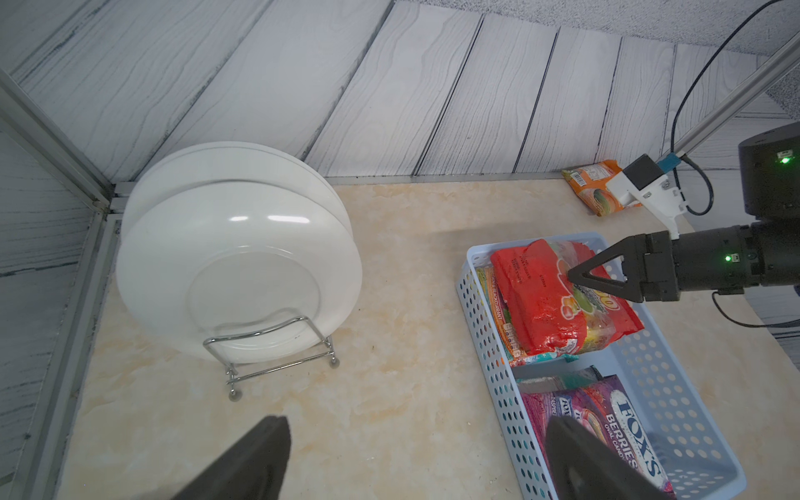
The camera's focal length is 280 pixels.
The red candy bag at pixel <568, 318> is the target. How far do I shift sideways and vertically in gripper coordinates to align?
18.6cm right, then 11.3cm down

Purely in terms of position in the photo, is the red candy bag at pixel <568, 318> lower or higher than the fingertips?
higher

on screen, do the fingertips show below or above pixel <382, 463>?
above

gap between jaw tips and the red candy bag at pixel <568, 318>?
29.8cm

